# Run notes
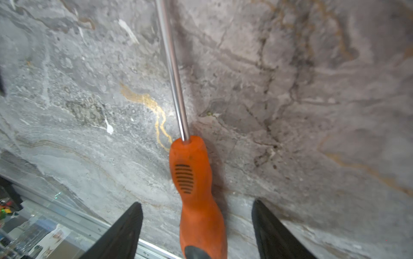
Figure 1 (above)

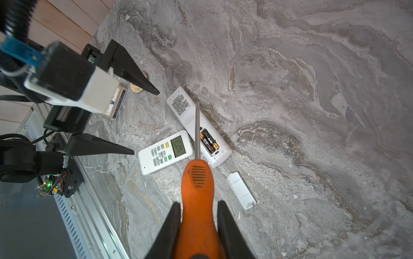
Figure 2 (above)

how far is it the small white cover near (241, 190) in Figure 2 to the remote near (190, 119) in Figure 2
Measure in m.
0.163 meters
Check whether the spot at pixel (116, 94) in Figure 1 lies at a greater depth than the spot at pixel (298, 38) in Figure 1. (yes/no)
yes
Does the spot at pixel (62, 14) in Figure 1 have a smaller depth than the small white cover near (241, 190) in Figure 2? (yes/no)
yes
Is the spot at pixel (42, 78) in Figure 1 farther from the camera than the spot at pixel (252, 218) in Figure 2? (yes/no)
no
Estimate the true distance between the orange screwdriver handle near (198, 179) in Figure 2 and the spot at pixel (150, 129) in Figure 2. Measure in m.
0.296 meters
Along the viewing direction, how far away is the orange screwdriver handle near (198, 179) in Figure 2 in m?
0.088 meters
